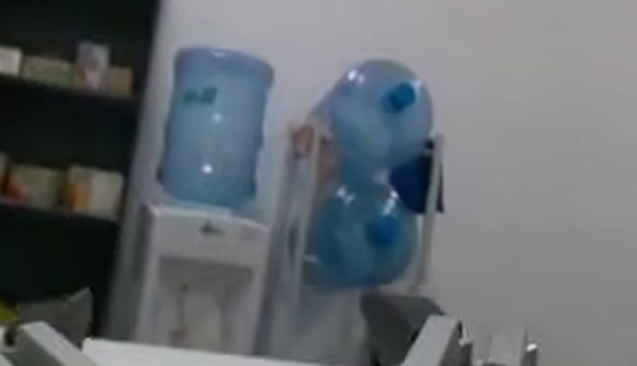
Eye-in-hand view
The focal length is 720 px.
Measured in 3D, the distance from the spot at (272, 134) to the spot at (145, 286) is two feet.
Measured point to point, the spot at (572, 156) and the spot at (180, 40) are four feet apart.
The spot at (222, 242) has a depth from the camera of six feet.
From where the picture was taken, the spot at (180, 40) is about seven feet away.
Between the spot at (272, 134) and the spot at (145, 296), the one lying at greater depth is the spot at (272, 134).
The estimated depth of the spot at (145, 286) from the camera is five feet.
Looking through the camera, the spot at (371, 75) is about six feet away.
